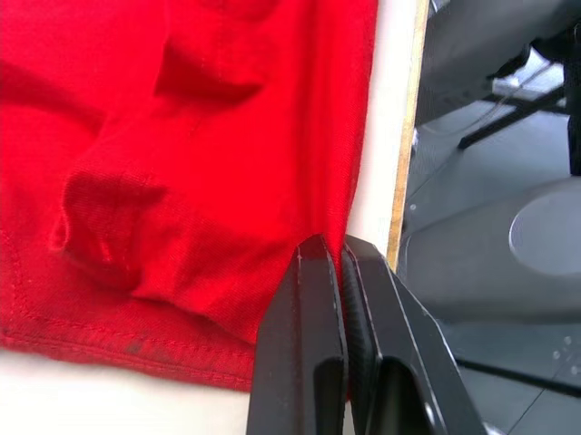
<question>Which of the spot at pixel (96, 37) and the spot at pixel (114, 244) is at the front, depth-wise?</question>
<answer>The spot at pixel (114, 244)</answer>
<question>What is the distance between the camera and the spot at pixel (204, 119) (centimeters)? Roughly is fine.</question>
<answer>11 centimetres</answer>
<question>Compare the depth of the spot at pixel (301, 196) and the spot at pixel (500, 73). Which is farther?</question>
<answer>The spot at pixel (500, 73)</answer>
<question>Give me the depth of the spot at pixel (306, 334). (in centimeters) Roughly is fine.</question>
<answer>6 centimetres</answer>
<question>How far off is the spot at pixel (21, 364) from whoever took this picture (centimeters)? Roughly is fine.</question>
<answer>10 centimetres</answer>
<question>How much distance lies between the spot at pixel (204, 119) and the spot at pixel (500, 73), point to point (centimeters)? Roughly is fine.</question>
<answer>34 centimetres</answer>
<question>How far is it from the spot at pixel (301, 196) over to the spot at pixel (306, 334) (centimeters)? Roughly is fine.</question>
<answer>5 centimetres</answer>
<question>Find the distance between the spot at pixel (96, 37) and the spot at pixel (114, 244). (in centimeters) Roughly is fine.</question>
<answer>8 centimetres</answer>
